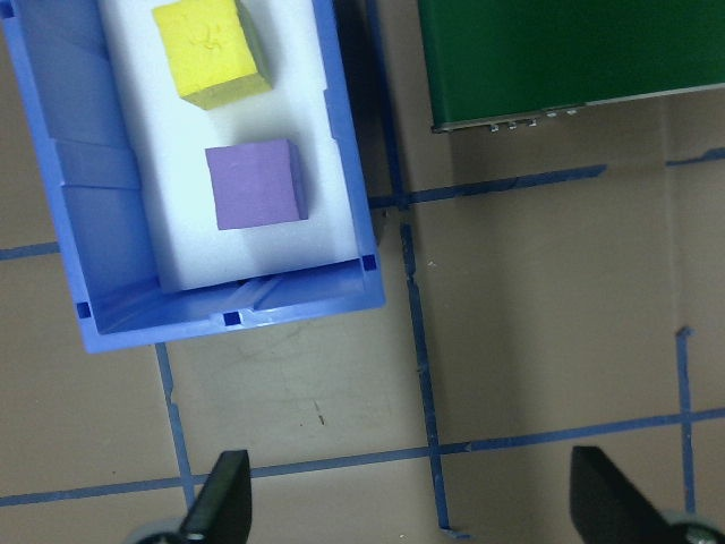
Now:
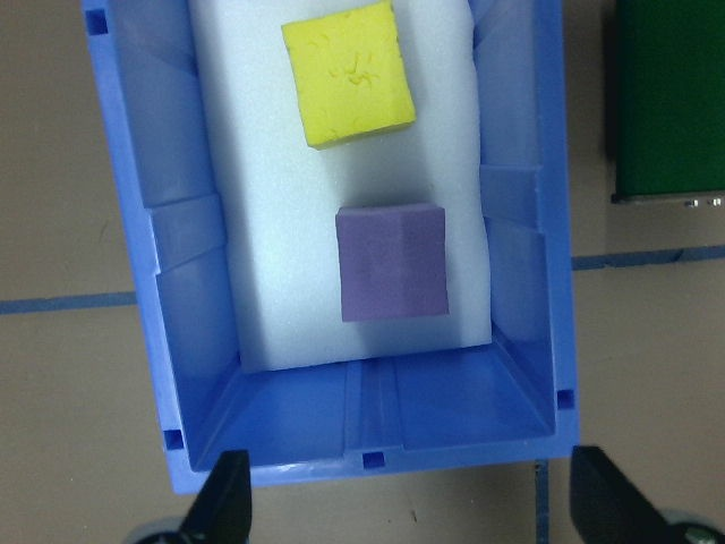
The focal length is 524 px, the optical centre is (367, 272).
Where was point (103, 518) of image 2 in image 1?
[108, 385]
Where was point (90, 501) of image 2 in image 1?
[98, 372]
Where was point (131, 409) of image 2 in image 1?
hidden
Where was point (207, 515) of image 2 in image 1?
on the gripper
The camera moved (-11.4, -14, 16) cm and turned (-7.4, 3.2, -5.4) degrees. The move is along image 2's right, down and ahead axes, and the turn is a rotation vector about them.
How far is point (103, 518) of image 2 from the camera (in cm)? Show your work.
Match in image 1: (108, 385)
Lens distortion: small
With the camera's turn undone = (108, 385) rotated by (7.4, -3.2, 5.4) degrees = (69, 292)
Shift in y = 292 − 518 = -226 px
Pixels from centre = 292 − 272 = 20 px
Depth = (focal length × move down − pixels from centre × move ahead) / shift = (524 × (-14) − 20 × 16) / (-226) = (-7336 − 320) / (-226) = -7656 / (-226) = 33.9 cm
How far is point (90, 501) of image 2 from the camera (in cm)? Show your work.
Match in image 1: (98, 372)
Lens distortion: small
With the camera's turn undone = (98, 372) rotated by (7.4, -3.2, 5.4) degrees = (59, 278)
Shift in y = 278 − 501 = -223 px
Pixels from centre = 278 − 272 = 6 px
Depth = (focal length × move down − pixels from centre × move ahead) / shift = (524 × (-14) − 6 × 16) / (-223) = (-7336 − 96) / (-223) = -7432 / (-223) = 33.3 cm
